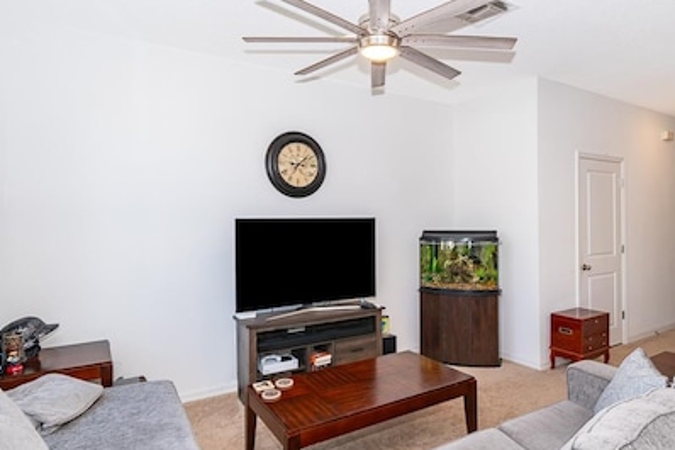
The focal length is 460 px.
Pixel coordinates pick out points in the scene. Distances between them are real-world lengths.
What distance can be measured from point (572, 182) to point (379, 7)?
3.23 meters

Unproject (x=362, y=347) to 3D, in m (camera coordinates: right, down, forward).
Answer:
(0.21, 0.99, 3.72)

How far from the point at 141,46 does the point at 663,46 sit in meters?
3.82

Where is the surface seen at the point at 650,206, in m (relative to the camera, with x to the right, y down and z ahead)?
(3.58, -0.21, 4.97)

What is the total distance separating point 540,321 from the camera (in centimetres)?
403

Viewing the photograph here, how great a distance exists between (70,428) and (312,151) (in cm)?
260

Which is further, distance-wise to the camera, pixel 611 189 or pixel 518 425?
pixel 611 189

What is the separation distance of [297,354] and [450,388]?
4.79ft

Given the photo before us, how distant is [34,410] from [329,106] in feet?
9.86

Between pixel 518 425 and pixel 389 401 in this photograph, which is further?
pixel 389 401

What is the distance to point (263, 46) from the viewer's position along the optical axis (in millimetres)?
3368

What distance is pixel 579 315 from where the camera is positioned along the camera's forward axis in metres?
3.96

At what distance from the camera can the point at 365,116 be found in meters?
4.26

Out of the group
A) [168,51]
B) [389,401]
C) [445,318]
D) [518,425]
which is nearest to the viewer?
[518,425]

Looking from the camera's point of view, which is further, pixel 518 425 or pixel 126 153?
pixel 126 153

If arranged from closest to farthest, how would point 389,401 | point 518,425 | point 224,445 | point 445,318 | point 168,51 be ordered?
point 518,425
point 389,401
point 224,445
point 168,51
point 445,318

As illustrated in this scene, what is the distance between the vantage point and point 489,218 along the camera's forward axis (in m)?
4.47

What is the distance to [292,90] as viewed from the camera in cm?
389

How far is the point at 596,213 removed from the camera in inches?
175

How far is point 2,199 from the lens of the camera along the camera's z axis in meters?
2.96

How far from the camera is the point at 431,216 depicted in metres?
4.69

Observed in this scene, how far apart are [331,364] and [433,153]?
239 cm

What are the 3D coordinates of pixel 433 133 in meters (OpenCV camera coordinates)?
(1.02, -0.96, 4.70)
